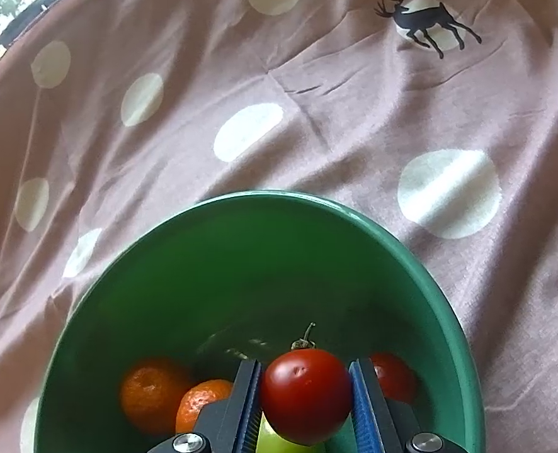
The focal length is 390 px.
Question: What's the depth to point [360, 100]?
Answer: 29.6 centimetres.

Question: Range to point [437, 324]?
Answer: 10.2 centimetres.

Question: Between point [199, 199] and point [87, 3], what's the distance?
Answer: 39.9 centimetres.

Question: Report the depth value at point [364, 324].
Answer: 17.3 centimetres.

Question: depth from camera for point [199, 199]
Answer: 28.4 centimetres.

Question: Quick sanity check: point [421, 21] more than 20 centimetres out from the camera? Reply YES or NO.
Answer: YES.

